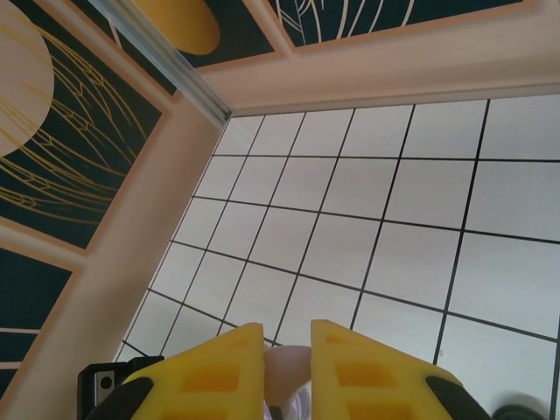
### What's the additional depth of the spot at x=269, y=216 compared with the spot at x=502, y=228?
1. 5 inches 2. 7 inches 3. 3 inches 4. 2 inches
2

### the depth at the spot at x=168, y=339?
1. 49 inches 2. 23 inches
2

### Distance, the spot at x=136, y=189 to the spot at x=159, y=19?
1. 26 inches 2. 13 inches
2

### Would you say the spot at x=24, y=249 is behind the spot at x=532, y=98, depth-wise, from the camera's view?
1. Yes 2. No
1

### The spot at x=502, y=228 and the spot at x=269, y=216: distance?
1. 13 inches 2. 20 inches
1

